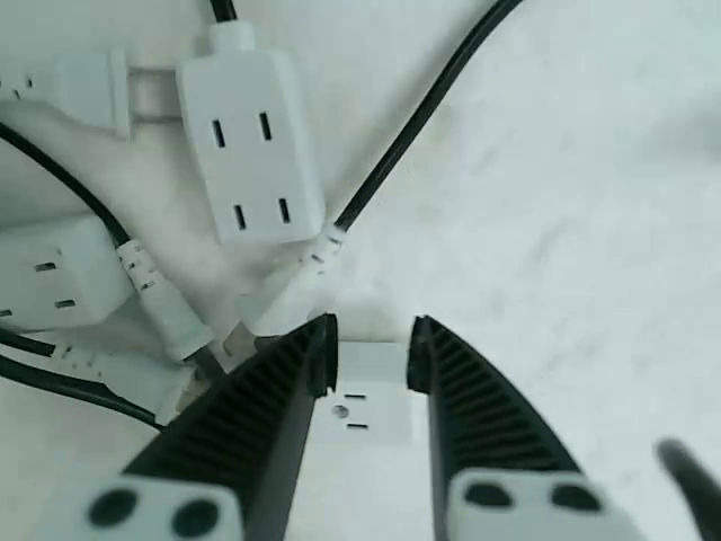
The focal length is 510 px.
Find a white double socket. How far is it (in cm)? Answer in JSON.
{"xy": [250, 158], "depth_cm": 12.3}
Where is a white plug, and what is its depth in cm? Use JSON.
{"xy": [78, 86], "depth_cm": 13.0}
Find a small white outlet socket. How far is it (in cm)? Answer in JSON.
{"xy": [367, 408], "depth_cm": 15.4}
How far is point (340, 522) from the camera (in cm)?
20.2
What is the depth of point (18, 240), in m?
0.14
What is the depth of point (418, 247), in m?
0.15
